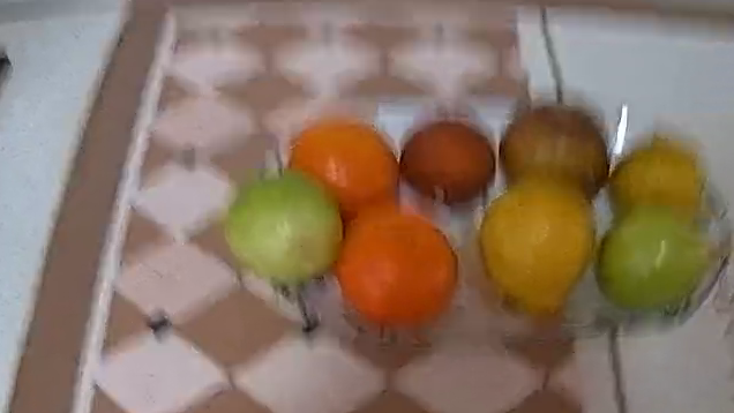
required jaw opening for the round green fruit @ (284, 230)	0.055 metres
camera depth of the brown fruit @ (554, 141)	0.366 metres
